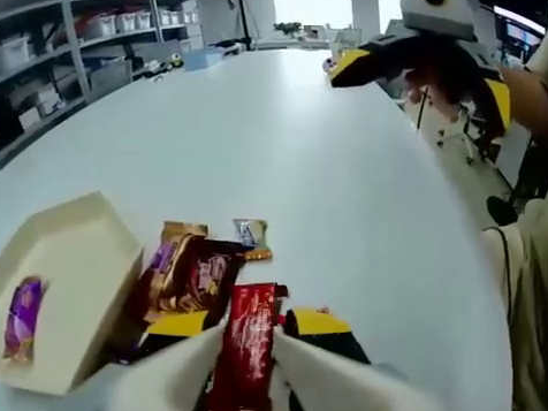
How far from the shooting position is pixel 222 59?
4.007 ft

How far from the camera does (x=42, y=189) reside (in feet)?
0.907

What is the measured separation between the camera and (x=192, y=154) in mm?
304

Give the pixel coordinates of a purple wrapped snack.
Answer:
[22, 317]

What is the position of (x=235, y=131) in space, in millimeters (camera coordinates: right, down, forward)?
(-57, -111, 351)

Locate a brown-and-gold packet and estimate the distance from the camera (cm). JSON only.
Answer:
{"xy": [166, 261], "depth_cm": 15.5}

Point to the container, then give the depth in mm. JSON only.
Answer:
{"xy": [62, 280], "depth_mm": 146}

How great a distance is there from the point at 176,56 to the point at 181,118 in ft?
3.728

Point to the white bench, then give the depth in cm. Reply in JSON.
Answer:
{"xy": [333, 181], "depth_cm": 24.5}

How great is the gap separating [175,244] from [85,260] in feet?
0.316

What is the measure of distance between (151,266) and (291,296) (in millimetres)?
100

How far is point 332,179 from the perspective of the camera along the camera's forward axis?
247 millimetres

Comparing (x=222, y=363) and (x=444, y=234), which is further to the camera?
(x=444, y=234)

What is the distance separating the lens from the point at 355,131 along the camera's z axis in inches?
13.25

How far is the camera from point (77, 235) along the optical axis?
0.187 metres

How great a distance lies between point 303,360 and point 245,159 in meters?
0.244

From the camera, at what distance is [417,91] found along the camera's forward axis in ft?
0.627

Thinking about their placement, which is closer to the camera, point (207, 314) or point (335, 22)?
point (207, 314)

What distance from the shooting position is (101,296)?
14.1cm

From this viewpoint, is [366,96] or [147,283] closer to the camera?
[147,283]

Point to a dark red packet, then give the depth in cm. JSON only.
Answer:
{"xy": [207, 273], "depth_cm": 15.1}

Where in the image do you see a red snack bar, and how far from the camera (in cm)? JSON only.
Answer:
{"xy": [248, 359], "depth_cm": 10.9}

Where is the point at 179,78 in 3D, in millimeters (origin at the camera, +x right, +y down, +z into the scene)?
(-380, -529, 852)
